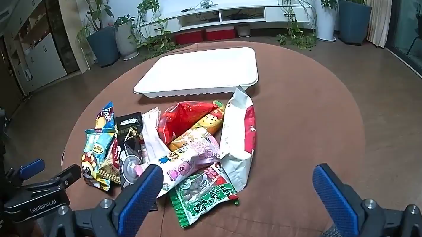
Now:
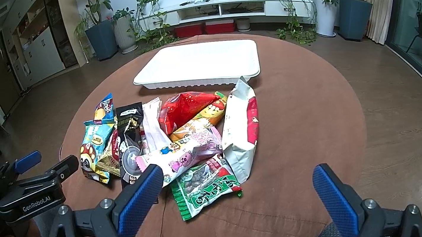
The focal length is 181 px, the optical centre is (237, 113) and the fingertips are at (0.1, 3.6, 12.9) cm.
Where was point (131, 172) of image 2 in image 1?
[131, 180]
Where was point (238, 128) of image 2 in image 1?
[236, 137]
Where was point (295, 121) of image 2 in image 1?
[293, 129]
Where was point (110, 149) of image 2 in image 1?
[111, 158]
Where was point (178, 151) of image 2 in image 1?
[177, 160]
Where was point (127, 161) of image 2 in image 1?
[127, 169]
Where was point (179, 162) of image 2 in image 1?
[178, 171]
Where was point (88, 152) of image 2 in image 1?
[89, 160]
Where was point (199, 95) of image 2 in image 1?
[197, 105]
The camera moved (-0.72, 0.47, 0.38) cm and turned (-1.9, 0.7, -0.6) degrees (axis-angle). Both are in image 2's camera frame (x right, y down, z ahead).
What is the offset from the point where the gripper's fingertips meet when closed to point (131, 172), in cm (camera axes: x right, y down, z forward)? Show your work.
In image 1: (131, 180)
Lens distortion: too large to triangulate
Depth by eye ≈ 19.0 cm
Right of the camera ≈ -13.3 cm
Down from the camera ≈ 7.4 cm
From the fingertips = (right, down, depth) - fingertips = (-13.3, 7.4, 19.0) - (0.1, 3.6, 12.9) = (-13.4, 3.8, 6.1) cm
Would the fingertips close on that exact spot? no
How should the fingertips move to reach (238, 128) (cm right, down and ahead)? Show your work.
In image 1: (236, 137)
Lens distortion: small
Without the rotation = (236, 137) rotated by (1.9, -0.7, 0.6) degrees = (234, 131)
Disparity in x = 234 - 238 = -4 px, too small to triangulate
Depth by eye ≈ 25.7 cm
Right of the camera = (x - centre x) · depth / focal length = (238 - 237) · 25.7 / 181 = 0.1 cm
Down from the camera = (y - centre y) · depth / focal length = (128 - 113) · 25.7 / 181 = 2.1 cm
From the fingertips = (right, down, depth) - fingertips = (0.1, 2.1, 25.7) - (0.1, 3.6, 12.9) = (0.0, -1.5, 12.8) cm
Would the fingertips close on that exact spot? no
